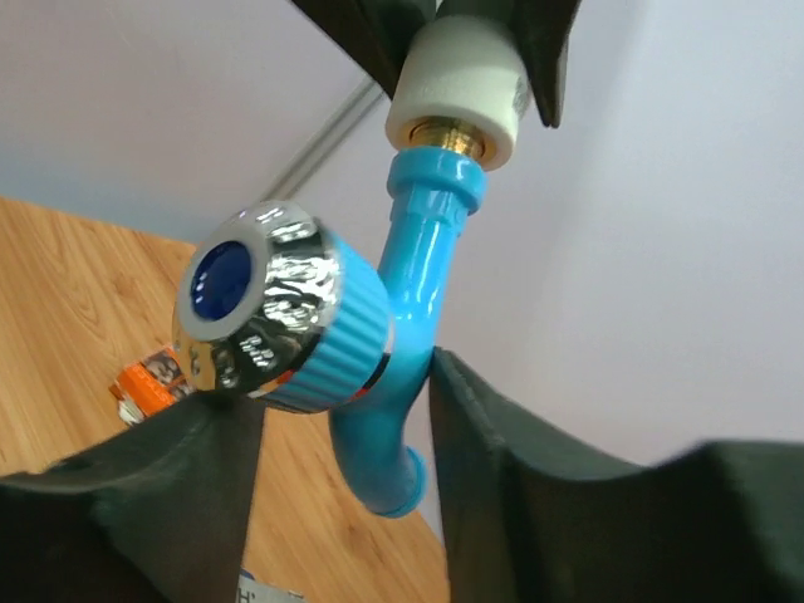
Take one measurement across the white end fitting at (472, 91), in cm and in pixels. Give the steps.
Physical size ≈ 3.6 cm
Opposite edges: (400, 73), (528, 106)
Apparent size = √((528 - 400)² + (106 - 73)²) = 132 px
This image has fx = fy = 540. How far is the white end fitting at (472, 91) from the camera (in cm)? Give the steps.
Distance from the camera = focal length · physical size / apparent size = 540 · 3.6 / 132 = 14.7 cm
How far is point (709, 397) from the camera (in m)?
0.577
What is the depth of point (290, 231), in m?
0.099
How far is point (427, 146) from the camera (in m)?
0.142
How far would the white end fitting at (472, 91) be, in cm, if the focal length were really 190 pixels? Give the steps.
Distance from the camera = focal length · physical size / apparent size = 190 · 3.6 / 132 = 5.2 cm
